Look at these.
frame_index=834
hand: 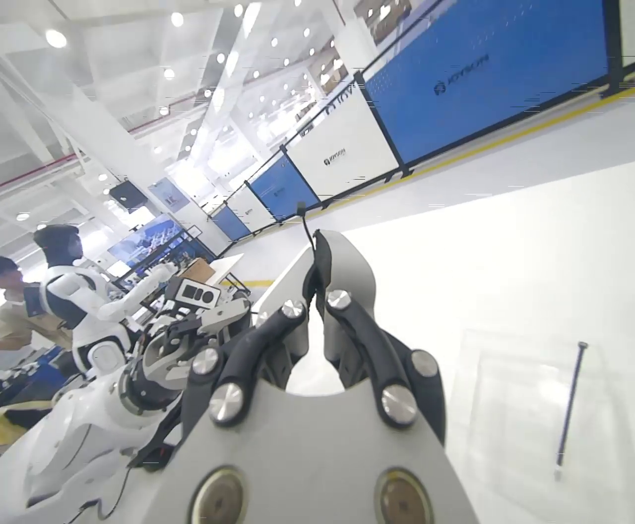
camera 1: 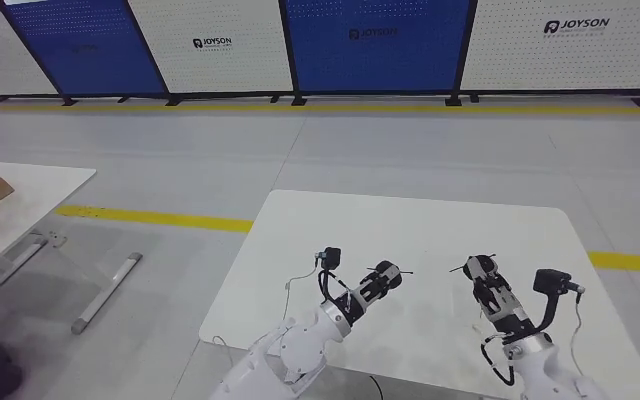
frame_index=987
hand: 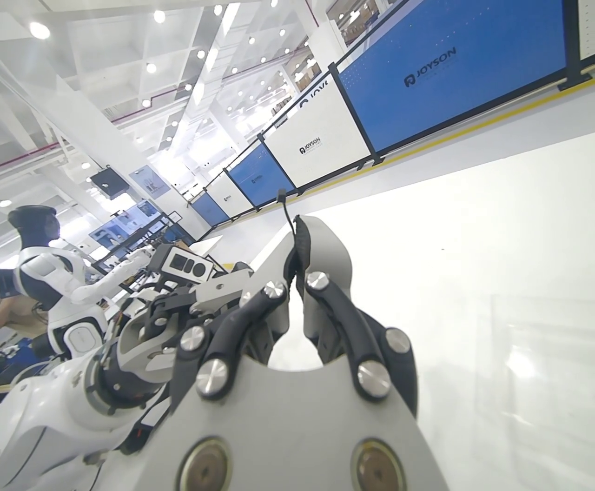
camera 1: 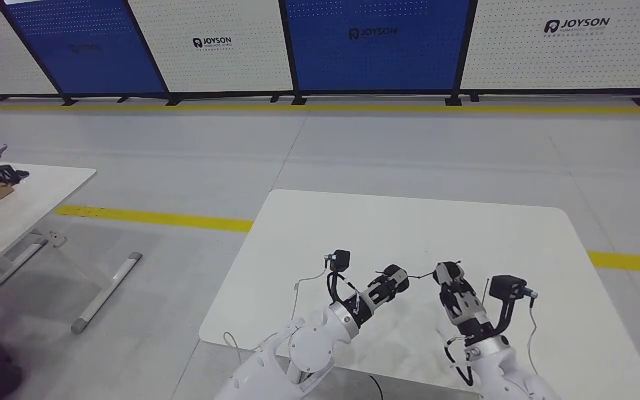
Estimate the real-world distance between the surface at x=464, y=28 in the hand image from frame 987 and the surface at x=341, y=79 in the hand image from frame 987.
0.91 m

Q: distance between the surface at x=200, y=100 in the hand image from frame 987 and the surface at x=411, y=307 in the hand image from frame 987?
7.22 m

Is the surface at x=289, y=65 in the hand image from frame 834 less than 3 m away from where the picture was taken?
nope

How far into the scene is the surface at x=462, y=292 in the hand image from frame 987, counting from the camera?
0.24 m

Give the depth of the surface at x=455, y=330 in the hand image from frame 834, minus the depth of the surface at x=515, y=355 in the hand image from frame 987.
0.10 m

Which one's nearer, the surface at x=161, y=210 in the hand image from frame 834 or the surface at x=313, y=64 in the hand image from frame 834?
the surface at x=161, y=210 in the hand image from frame 834

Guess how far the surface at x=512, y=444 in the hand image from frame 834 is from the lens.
0.18 m

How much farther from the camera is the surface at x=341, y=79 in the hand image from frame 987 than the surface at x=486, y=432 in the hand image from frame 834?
1.76 m

